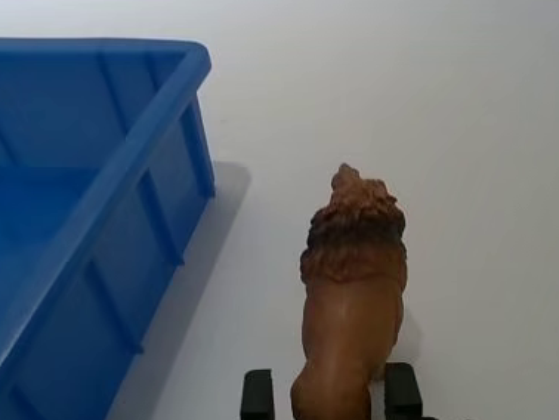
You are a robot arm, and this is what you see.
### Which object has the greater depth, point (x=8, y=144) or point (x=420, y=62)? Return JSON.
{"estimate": "point (x=420, y=62)"}

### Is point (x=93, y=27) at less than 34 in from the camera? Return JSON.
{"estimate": true}

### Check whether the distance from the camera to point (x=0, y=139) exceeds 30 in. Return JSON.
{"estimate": false}

